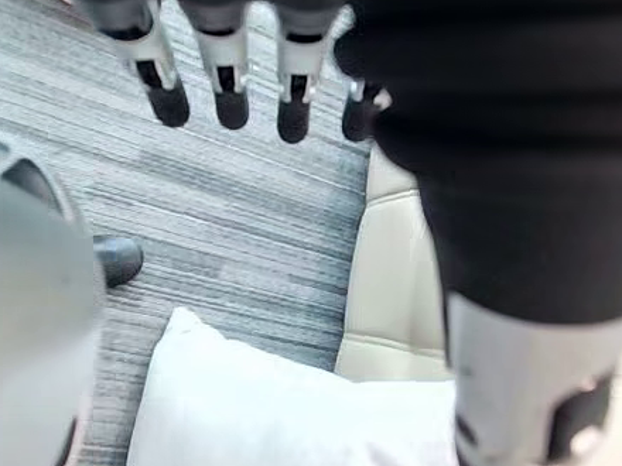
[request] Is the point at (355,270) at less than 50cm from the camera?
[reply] no
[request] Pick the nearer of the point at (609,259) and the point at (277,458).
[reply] the point at (609,259)
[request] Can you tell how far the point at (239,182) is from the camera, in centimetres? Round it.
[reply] 59cm
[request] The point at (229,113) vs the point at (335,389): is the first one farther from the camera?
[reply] no
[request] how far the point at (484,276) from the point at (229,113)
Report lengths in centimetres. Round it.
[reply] 15cm
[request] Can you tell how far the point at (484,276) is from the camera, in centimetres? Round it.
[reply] 7cm
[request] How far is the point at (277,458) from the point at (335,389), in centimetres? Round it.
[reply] 7cm
